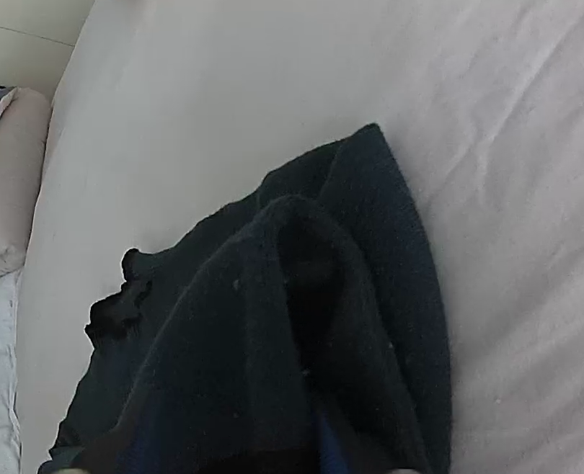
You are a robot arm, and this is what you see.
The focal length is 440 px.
quick q: the spot at (3, 227) under 200 cm from the cam? (yes/no) Yes.
quick q: the spot at (24, 338) under 180 cm from the cam? (yes/no) Yes.
quick q: the spot at (42, 112) under 200 cm from the cam? (yes/no) Yes.
quick q: the spot at (502, 84) under 6 cm from the cam? (yes/no) No.
quick q: the spot at (525, 409) under 4 cm from the cam? (yes/no) No.
quick q: the spot at (495, 70) under 17 cm from the cam? (yes/no) Yes.
Taking 30 cm as the threshold, is the spot at (194, 222) beyond it from the camera? (yes/no) No.
I need the actual distance from the spot at (495, 70) to the spot at (42, 112), not the on-screen one. Roughly is fine. Reply in plain English. Roughly 148 cm.
